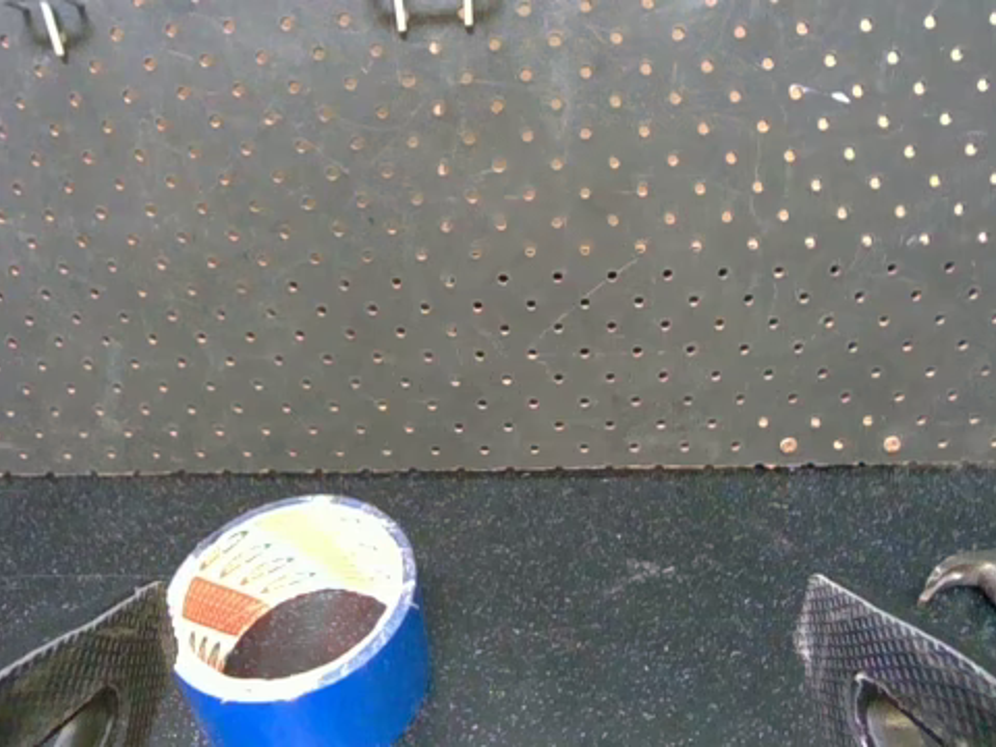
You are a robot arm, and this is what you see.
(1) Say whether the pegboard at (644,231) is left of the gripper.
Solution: no
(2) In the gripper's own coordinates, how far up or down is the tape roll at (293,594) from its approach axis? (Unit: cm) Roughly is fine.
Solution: down: 15 centimeters
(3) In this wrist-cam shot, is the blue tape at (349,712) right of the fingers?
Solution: no
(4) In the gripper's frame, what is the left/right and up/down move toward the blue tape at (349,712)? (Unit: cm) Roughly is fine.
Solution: left: 4 centimeters, down: 12 centimeters
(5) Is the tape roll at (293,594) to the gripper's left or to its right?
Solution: left
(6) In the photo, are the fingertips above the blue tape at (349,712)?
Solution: yes
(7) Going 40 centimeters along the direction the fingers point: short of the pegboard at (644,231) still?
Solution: no
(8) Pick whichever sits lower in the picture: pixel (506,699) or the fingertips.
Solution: pixel (506,699)
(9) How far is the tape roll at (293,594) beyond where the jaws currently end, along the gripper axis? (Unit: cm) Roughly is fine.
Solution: 14 centimeters
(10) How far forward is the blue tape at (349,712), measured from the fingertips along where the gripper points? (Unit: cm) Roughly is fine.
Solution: 7 centimeters
